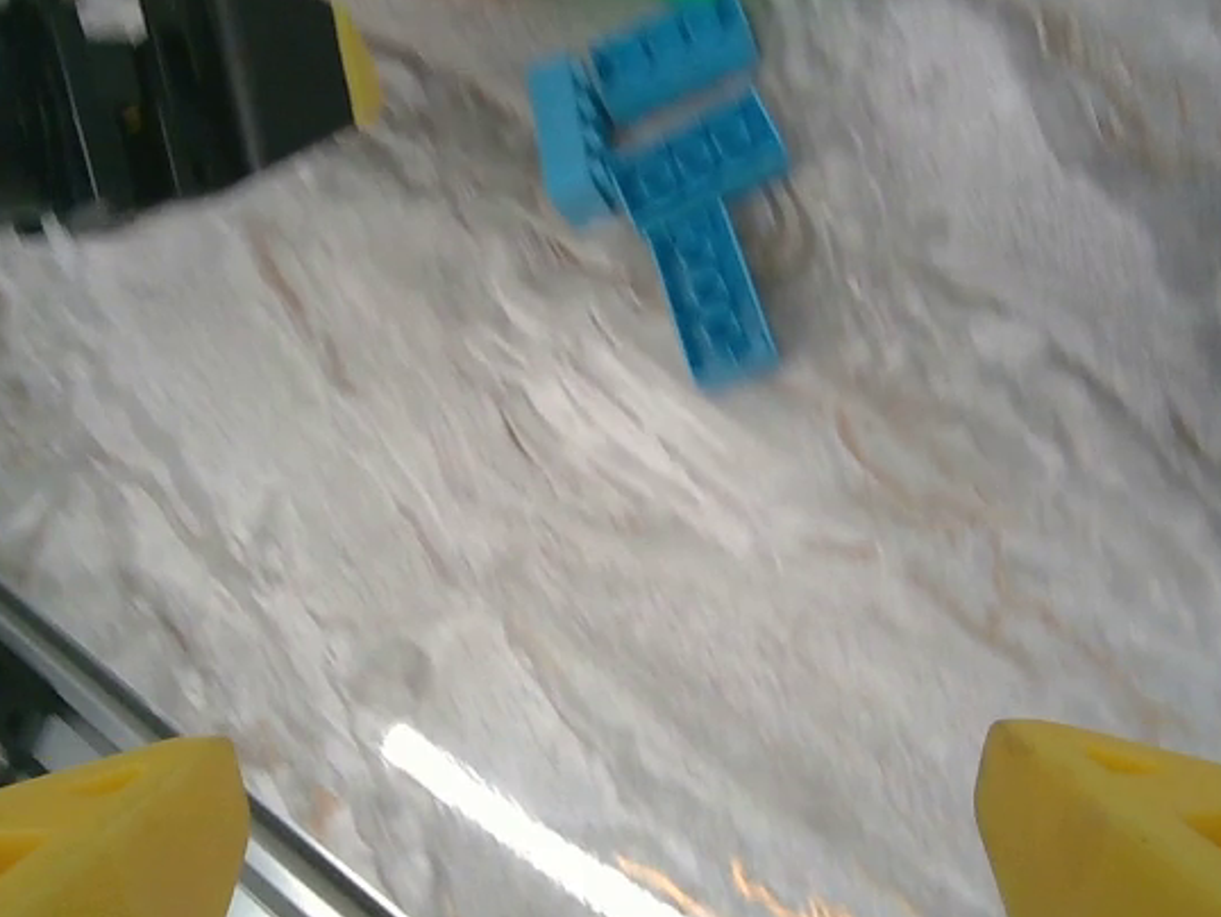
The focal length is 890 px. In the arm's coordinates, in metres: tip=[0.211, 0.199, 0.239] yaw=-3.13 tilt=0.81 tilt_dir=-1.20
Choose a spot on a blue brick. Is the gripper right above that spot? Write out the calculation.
Blue brick: pixel (725, 337)
Where the gripper would land: (841, 726)
Error right in the picture ~ -0.026 m
Error up in the picture ~ 0.135 m
Picture right, in the arm's axes = (cos(yaw), sin(yaw)) = (cos(-3.13), sin(-3.13)) = (-1.000, -0.012)
Picture up, in the arm's axes = (-sin(yaw), cos(yaw)) = (0.012, -1.000)
Move = error right * picture right + error up * picture up = -0.026 * (-1.000, -0.012) + 0.135 * (0.012, -1.000) = (0.028, -0.135) m
Target = tip + move = (0.211, 0.199) + (0.028, -0.135) = (0.239, 0.064) m
Distance to move = sqrt(0.028**2 + (-0.135)**2) = 0.138 m
Lined up (within 0.02 m)? 0.138 >= 0.02, so no
